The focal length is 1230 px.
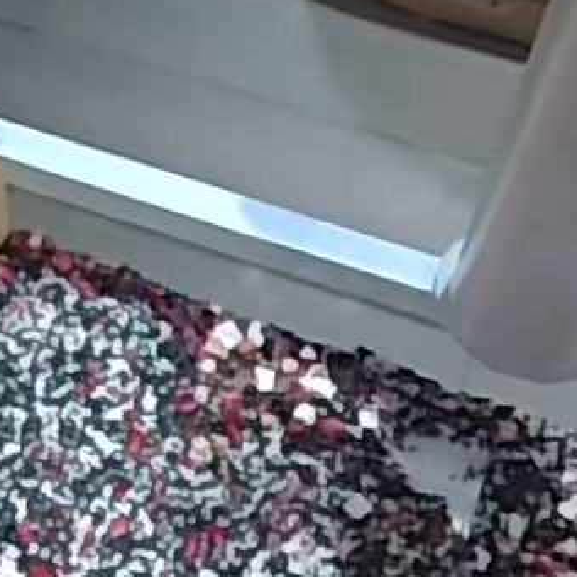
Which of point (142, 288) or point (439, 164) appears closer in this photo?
point (142, 288)

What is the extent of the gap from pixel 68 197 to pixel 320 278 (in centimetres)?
14.5

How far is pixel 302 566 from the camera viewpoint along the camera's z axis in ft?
1.928

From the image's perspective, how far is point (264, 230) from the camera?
2.144ft

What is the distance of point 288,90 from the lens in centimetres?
172.6

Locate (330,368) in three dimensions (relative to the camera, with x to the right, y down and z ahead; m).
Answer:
(0.024, 0.045, 0.696)

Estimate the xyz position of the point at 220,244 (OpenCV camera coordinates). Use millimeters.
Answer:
(-37, -24, 671)

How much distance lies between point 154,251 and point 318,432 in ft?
0.447

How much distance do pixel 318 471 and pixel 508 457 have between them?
0.373 ft

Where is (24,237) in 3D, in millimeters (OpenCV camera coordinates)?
(-153, -29, 712)

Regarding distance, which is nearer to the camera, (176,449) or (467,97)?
(176,449)

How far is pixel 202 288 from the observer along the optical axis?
2.306ft

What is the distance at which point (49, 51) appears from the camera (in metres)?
1.790

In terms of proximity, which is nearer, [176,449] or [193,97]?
[176,449]

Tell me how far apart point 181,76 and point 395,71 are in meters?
0.304

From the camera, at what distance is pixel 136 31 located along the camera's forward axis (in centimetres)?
175.5

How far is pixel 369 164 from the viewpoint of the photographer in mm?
1743

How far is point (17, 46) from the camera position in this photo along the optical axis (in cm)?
179.1

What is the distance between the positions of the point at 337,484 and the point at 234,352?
3.84 inches

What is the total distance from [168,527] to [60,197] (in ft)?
0.657

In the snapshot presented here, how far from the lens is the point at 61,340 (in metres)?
0.662
